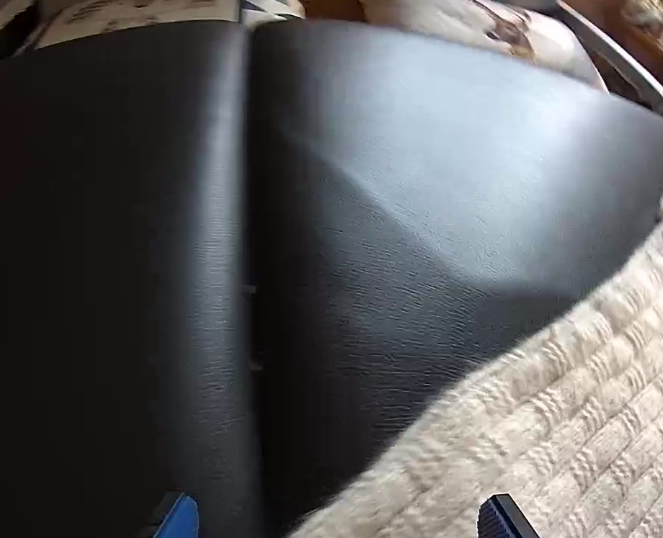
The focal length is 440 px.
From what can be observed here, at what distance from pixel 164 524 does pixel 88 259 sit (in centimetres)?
13.7

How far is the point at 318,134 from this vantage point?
0.833 ft

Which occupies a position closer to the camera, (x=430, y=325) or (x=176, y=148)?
(x=430, y=325)

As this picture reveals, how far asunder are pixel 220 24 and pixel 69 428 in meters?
0.35

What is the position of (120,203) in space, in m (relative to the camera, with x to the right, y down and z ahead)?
(-0.104, -0.038, 0.206)

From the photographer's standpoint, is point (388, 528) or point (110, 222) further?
point (110, 222)

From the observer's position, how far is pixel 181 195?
0.21 m

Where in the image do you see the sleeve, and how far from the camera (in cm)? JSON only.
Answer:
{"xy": [482, 483], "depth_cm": 12.5}

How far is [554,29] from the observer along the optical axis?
2.347ft

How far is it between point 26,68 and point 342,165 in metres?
0.30

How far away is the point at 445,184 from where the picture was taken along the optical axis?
24.1 cm

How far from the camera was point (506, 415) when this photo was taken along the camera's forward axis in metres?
0.14

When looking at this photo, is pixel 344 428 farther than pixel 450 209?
No

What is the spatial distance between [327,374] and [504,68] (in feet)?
1.17

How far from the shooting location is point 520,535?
0.269 ft

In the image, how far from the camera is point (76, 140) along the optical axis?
23.4 centimetres

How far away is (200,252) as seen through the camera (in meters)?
0.19

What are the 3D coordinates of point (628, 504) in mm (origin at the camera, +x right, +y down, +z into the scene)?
(117, 83, 125)
